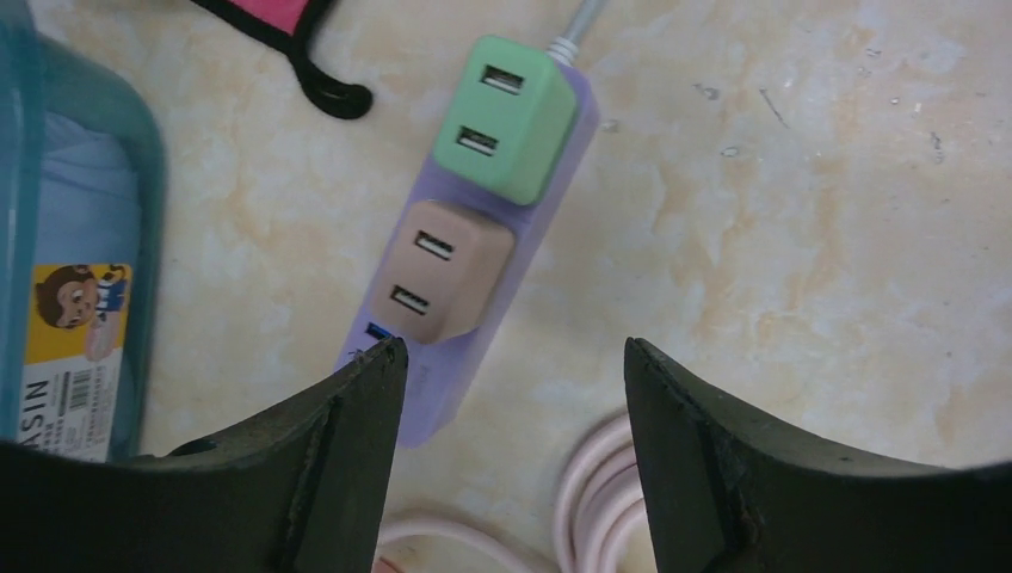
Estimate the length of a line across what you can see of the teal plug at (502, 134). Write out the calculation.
True size ≈ 3.9 cm
Edges: (482, 186), (537, 50)
Apparent size = √((537 − 482)² + (186 − 50)²) = 147 px
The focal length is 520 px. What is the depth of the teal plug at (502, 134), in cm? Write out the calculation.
Distance = focal length × true size / apparent size = 520 × 3.9 / 147 = 13.8 cm
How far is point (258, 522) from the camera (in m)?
0.064
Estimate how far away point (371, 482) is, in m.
0.114
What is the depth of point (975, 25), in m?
0.176
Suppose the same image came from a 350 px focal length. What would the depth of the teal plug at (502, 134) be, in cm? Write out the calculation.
Distance = focal length × true size / apparent size = 350 × 3.9 / 147 = 9.3 cm
